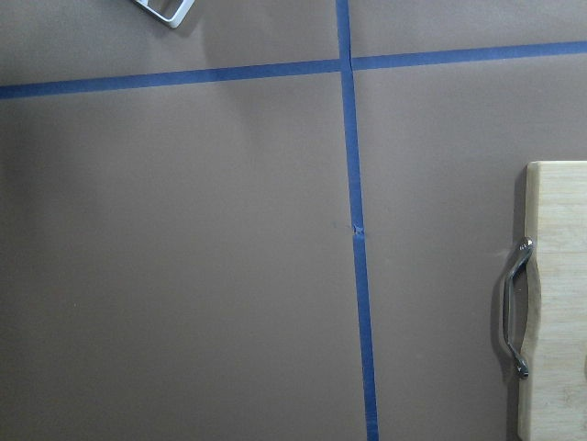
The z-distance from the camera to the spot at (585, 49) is 34.5 centimetres.
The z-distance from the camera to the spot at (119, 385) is 35.6 centimetres.
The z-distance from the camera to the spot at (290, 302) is 35.5 centimetres.
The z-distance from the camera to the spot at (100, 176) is 34.1 centimetres.
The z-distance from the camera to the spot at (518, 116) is 34.7 centimetres.
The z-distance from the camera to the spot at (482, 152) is 34.9 centimetres.
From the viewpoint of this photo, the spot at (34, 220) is 34.3 centimetres away.
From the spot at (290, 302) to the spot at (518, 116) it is 24.1 centimetres.
